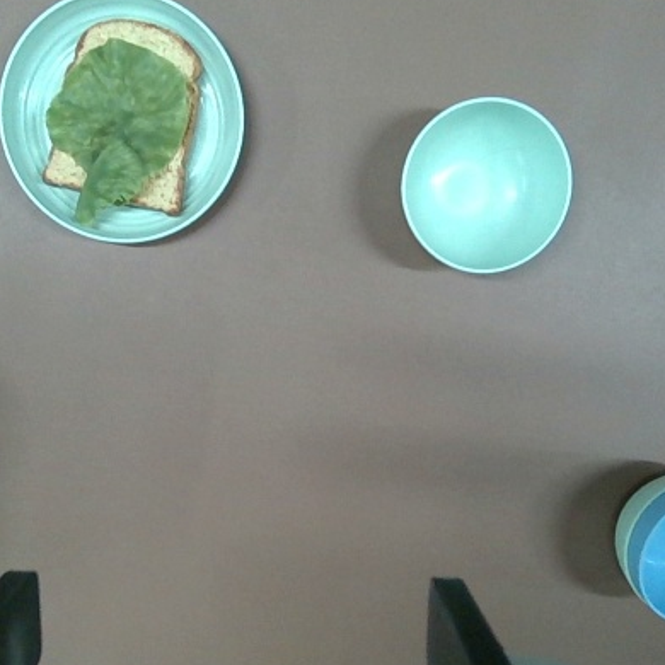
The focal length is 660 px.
Input: From the camera, how far is the green bowl at (485, 186)?
Output: Its depth is about 55.9 centimetres.
Input: the green bowl at (485, 186) broader than 21 centimetres
(yes/no)
Output: no
